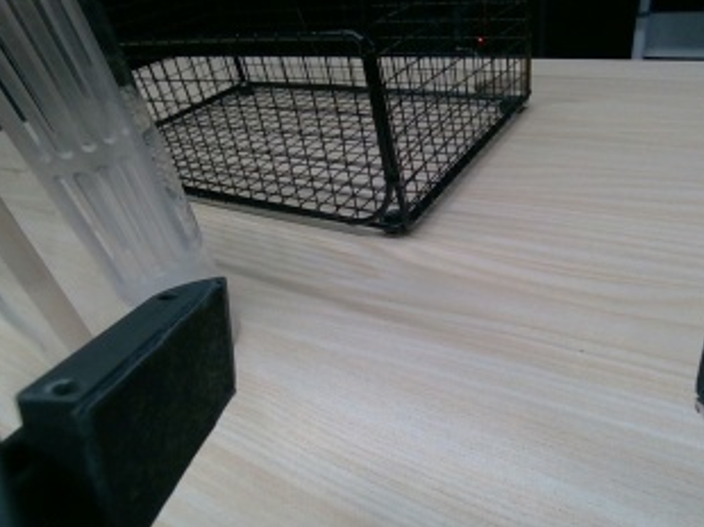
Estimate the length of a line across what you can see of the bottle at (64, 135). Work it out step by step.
Physical size ≈ 3.3 cm
Edges: (28, 160), (126, 94)
Apparent size = sqrt((126 - 28)^2 + (160 - 94)^2) = 118 px
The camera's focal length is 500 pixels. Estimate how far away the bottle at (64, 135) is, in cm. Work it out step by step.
Depth = focal length * physical size / apparent size = 500 * 3.3 / 118 = 14.0 cm
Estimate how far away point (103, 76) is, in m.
0.147
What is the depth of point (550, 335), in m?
0.202
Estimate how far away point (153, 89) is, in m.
0.605
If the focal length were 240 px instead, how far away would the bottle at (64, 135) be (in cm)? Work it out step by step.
Depth = focal length * physical size / apparent size = 240 * 3.3 / 118 = 6.7 cm
